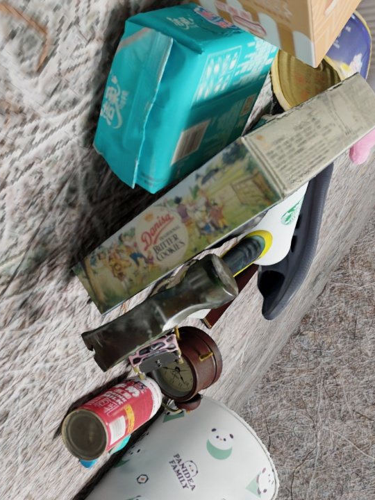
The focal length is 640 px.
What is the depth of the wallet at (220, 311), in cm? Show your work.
Edges: (254, 264), (205, 326)
Physical size across the line of sight ≈ 11.2 cm
Apparent size = √((254 - 205)² + (326 - 264)²) = 79 px
Distance = focal length · physical size / apparent size = 640 · 11.2 / 79 = 90.7 cm
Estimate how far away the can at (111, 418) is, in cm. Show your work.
Edges: (66, 447), (160, 390)
Physical size across the line of sight ≈ 11.8 cm
Apparent size = √((160 - 66)² + (447 - 390)²) = 110 px
Distance = focal length · physical size / apparent size = 640 · 11.8 / 110 = 68.7 cm
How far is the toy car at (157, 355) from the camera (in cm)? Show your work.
Edges: (130, 366), (177, 341)
Physical size across the line of sight ≈ 5.8 cm
Apparent size = √((177 - 130)² + (366 - 341)²) = 53 px
Distance = focal length · physical size / apparent size = 640 · 5.8 / 53 = 70.0 cm
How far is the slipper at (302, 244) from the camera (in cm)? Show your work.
Edges: (333, 163), (260, 293)
Physical size across the line of sight ≈ 20.2 cm
Apparent size = √((333 - 260)² + (293 - 163)²) = 149 px
Distance = focal length · physical size / apparent size = 640 · 20.2 / 149 = 86.8 cm
